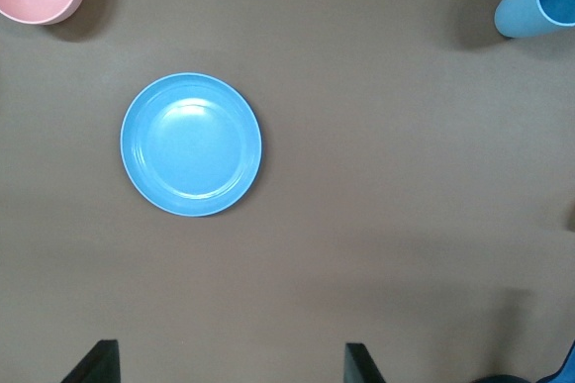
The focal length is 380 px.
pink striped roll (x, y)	not in the image
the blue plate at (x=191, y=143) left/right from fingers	left by 85 millimetres
